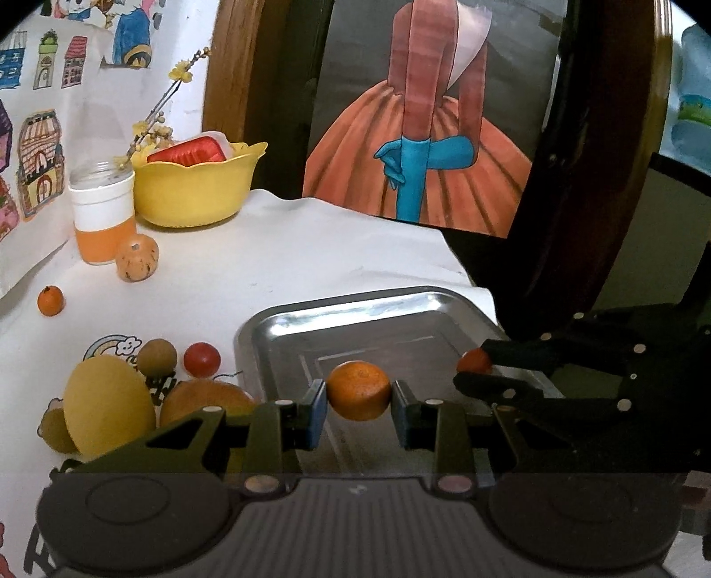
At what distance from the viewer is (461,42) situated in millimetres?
558

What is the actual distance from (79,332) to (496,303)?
1.065 meters

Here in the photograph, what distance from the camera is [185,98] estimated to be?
420mm

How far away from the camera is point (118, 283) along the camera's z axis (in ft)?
0.869

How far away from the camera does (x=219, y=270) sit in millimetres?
317

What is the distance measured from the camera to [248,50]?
1.279 ft

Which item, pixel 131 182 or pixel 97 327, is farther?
pixel 131 182

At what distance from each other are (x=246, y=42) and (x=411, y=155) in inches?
18.35

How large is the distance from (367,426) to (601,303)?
73.4 cm

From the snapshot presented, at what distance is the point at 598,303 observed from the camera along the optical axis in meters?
0.645

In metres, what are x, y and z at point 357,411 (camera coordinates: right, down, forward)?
(-0.001, 0.045, 0.139)

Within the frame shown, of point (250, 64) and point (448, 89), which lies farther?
point (448, 89)

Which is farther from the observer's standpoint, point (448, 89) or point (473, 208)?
point (473, 208)

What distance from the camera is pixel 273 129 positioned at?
0.655 meters

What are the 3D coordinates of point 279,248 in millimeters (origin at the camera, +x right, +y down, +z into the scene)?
(-94, -71, 379)

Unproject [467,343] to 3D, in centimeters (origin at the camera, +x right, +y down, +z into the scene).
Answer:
(9.1, 2.9, 26.4)

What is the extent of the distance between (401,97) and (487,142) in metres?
0.250

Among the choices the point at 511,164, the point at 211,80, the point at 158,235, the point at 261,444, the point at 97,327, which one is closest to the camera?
the point at 261,444

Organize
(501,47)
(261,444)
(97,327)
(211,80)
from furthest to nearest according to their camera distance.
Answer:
(501,47) > (211,80) > (97,327) > (261,444)

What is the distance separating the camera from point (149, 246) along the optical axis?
0.269 meters

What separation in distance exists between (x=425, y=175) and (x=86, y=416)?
0.808 metres

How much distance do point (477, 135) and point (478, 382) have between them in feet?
2.435

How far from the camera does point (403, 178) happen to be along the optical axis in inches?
29.85
